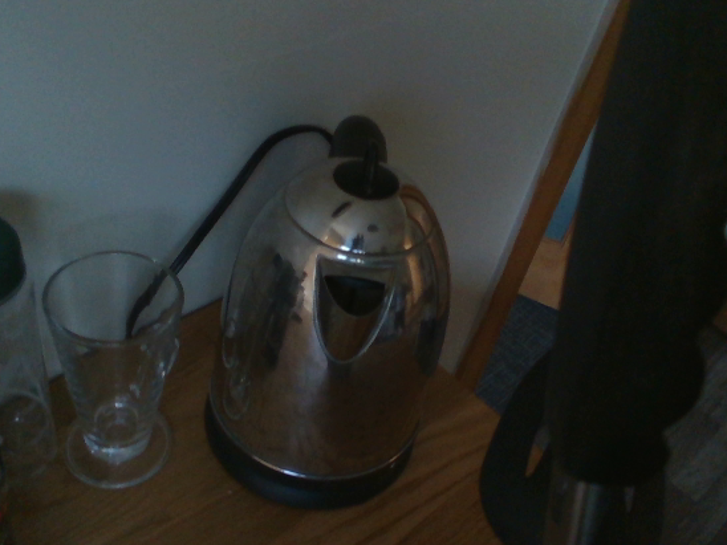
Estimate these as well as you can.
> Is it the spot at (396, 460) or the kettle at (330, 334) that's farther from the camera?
spot at (396, 460)
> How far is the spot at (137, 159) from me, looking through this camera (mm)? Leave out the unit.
474
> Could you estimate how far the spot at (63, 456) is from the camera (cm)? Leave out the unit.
50.7
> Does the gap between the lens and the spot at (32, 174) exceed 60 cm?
no
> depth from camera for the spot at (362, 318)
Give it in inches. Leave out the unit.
16.6
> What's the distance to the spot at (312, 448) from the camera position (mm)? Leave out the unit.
486
